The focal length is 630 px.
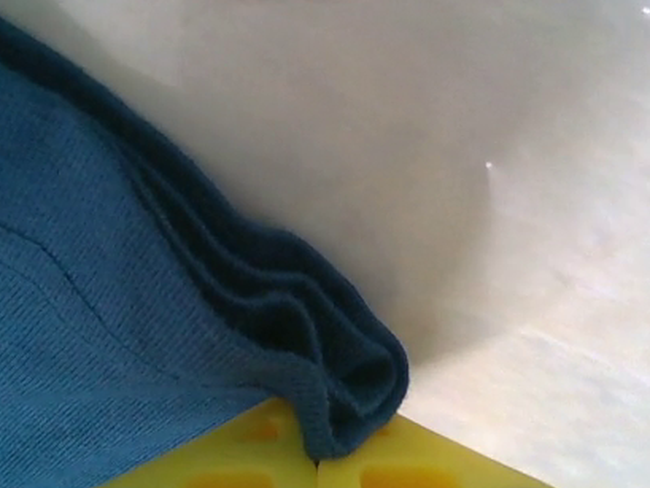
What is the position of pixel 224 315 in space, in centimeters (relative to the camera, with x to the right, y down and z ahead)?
(-1.3, 0.9, 8.3)

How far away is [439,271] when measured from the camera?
84 millimetres

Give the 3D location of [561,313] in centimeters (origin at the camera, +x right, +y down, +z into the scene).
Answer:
(3.3, 1.0, 8.8)

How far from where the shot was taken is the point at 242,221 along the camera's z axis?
0.263ft

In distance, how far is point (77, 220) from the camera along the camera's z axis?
3.03 inches

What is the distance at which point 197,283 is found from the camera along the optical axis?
81mm

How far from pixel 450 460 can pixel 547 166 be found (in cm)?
3.6

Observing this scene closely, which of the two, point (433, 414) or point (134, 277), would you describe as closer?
point (134, 277)

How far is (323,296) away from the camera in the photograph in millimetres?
83

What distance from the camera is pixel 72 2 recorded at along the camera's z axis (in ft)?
0.210

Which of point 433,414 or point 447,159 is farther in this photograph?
point 433,414

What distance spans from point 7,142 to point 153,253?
0.022 metres

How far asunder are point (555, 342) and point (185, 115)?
6.1 centimetres

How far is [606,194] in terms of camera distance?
75 mm

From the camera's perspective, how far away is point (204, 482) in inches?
2.83

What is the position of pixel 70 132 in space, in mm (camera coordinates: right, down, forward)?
(-30, -13, 72)

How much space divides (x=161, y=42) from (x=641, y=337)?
7.5 centimetres

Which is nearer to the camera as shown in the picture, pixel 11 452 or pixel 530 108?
pixel 530 108

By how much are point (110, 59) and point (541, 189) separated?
0.052 meters

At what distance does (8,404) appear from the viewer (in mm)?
96

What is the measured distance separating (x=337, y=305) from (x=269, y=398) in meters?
0.016
